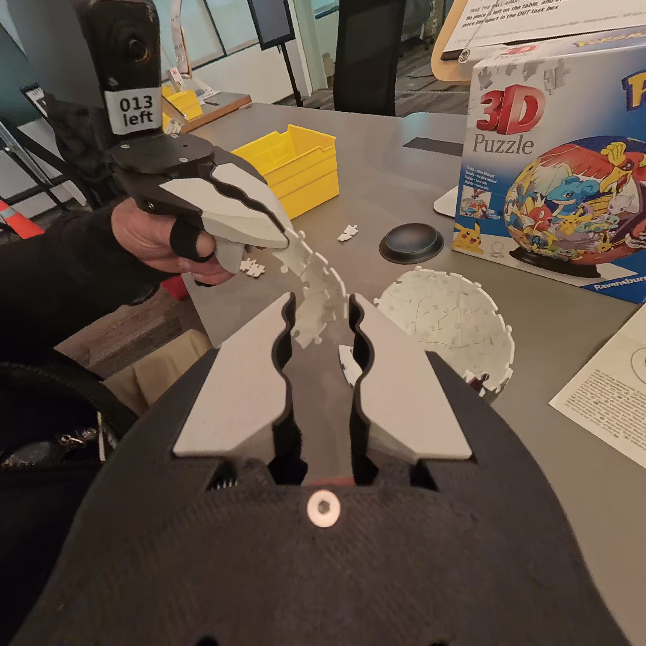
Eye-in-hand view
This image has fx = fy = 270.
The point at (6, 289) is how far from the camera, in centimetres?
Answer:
roughly 26.0 cm
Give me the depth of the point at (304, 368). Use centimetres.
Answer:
roughly 31.1 cm
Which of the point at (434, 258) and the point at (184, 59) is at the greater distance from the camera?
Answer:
the point at (184, 59)
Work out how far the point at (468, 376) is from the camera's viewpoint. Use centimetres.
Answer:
roughly 18.4 cm
